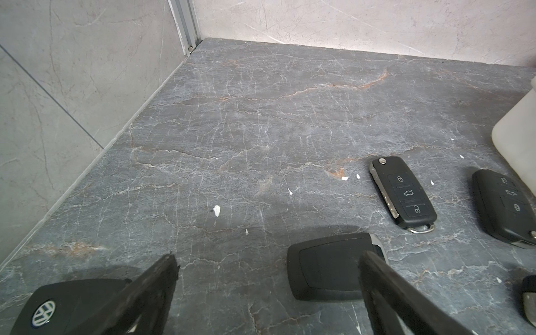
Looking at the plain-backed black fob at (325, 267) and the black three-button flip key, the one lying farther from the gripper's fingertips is the black three-button flip key.
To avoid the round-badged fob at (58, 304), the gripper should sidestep right.
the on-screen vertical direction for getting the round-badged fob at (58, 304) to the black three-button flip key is up
